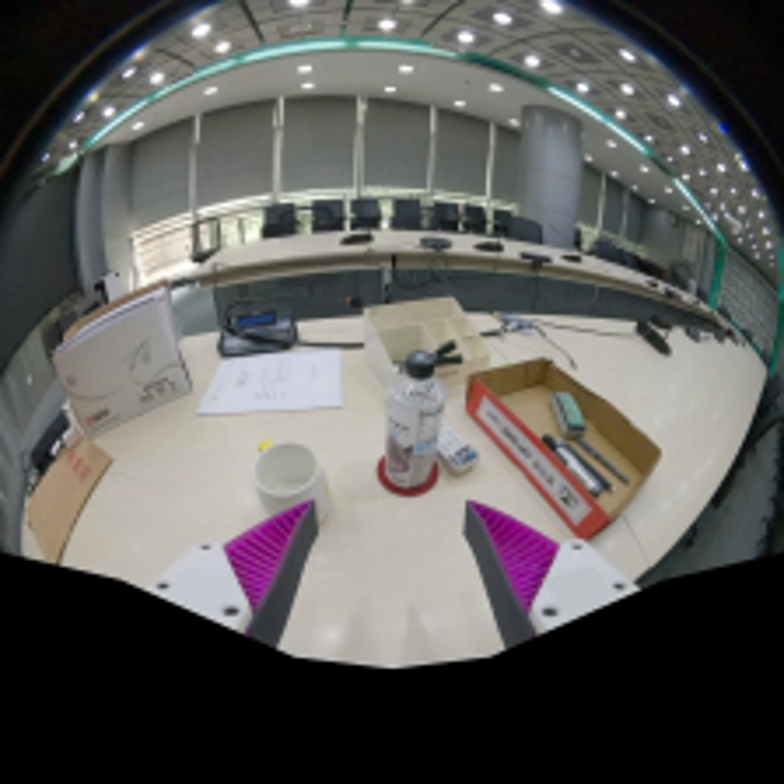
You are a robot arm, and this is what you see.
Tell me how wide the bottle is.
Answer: Edge to edge, the bottle spans 0.056 metres.
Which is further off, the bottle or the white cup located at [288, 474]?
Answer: Given the bottle and the white cup located at [288, 474], the farther one from the lens is the white cup.
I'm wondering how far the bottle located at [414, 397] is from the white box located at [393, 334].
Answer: The real-world distance between the white box located at [393, 334] and the bottle located at [414, 397] is approximately 0.309 metres.
